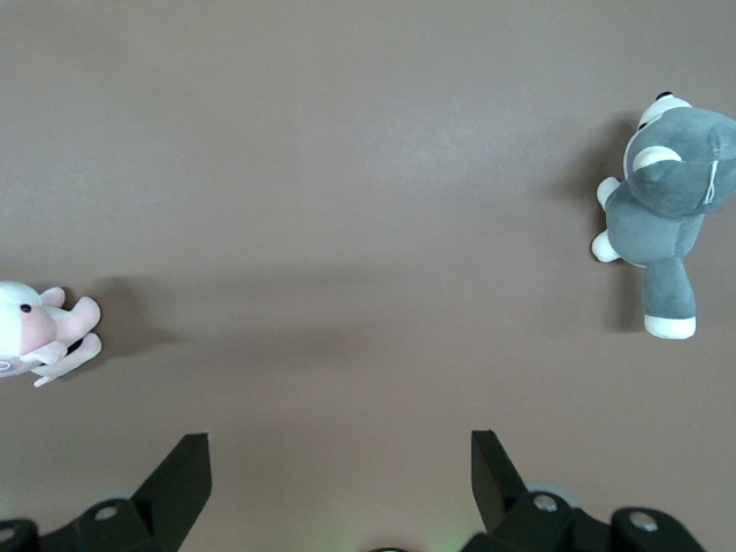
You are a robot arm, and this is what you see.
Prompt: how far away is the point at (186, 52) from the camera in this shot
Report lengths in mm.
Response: Around 587 mm.

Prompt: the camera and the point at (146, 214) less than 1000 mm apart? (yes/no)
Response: Yes.

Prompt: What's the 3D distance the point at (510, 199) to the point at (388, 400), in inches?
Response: Around 13.2 in.

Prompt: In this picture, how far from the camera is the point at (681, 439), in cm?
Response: Around 64.2 cm.

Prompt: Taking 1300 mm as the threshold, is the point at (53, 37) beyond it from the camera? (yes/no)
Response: No.

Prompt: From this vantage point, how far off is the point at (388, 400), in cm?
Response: Around 65.6 cm.

